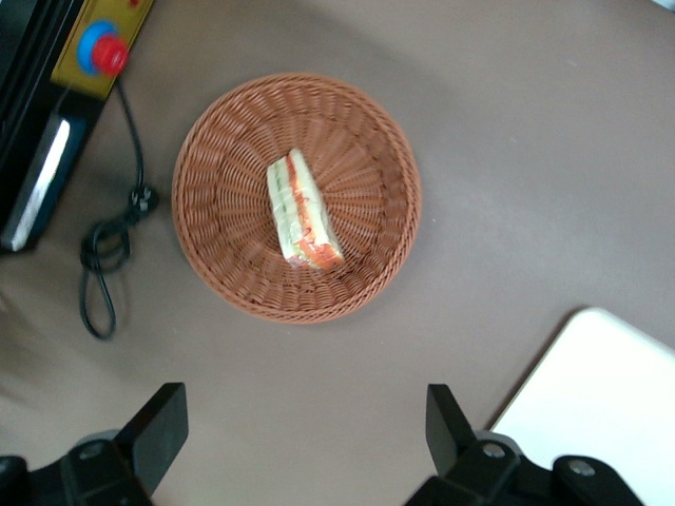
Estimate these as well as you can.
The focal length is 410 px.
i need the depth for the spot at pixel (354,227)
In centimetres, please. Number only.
52

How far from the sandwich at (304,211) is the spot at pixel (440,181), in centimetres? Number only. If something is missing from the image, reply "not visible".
20

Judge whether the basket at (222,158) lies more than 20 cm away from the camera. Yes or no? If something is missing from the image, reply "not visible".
Yes

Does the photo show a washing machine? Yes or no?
No

